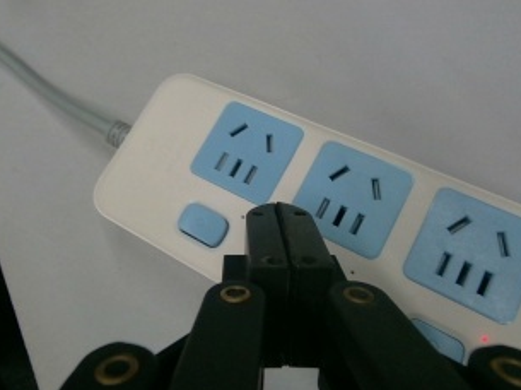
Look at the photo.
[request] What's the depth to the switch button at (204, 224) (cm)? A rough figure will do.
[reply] approx. 14 centimetres
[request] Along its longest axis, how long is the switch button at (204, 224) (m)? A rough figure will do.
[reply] approx. 0.02 metres
